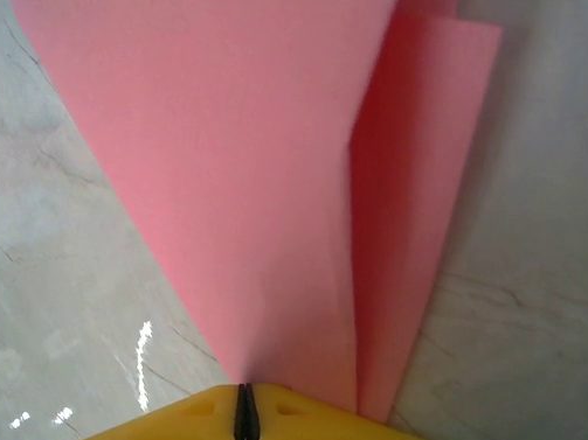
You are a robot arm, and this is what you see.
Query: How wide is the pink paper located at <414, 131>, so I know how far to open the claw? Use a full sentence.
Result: The true width of the pink paper located at <414, 131> is 1.2 cm.
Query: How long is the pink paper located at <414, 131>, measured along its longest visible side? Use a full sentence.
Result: Judging from the image, the pink paper located at <414, 131> is about 4.5 cm long.
